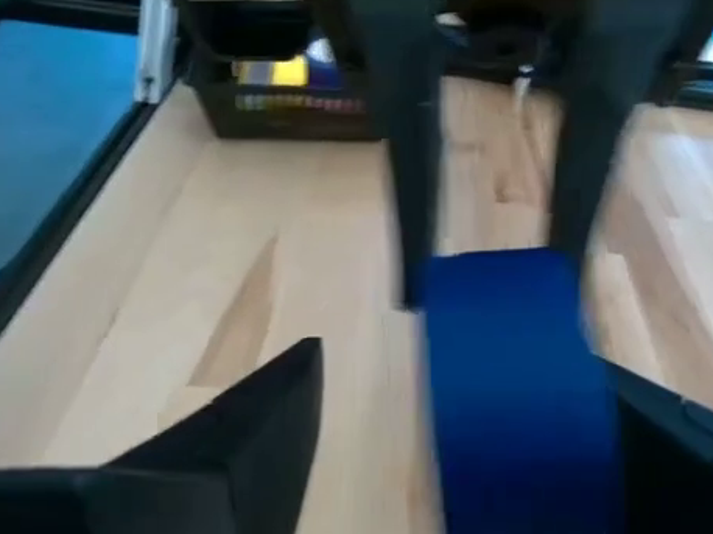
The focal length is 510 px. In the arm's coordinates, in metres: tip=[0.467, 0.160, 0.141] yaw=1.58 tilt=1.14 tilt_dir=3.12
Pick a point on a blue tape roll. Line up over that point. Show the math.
Blue tape roll: pixel (522, 399)
Going straight down, the gripper lands at: (441, 354)
Error right in the picture ≈ 0.007 m
Error up in the picture ≈ -0.027 m
Picture right, in the arm's axes = (cos(yaw), sin(yaw)) = (cos(1.58), sin(1.58)) = (-0.009, 1.000)
Picture up, in the arm's axes = (-sin(yaw), cos(yaw)) = (-1.000, -0.009)
Move = error right * picture right + error up * picture up = 0.007 * (-0.009, 1.000) + (-0.027) * (-1.000, -0.009) = (0.027, 0.007) m
Goal = tip + move = (0.467, 0.160) + (0.027, 0.007) = (0.494, 0.167) m
Distance to move = sqrt(0.027^2 + 0.007^2) = 0.028 m
Lined up to begin with (within 0.02 m)? 0.028 >= 0.02, so no
